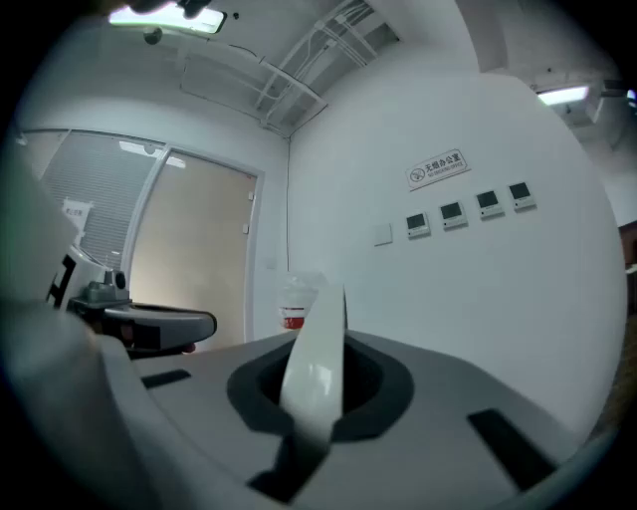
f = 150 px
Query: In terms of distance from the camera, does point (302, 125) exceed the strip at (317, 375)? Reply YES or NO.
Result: YES.
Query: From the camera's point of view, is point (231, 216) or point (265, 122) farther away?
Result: Point (265, 122).
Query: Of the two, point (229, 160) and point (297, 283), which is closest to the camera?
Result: Point (297, 283).
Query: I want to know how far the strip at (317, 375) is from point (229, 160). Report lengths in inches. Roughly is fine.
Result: 68in.
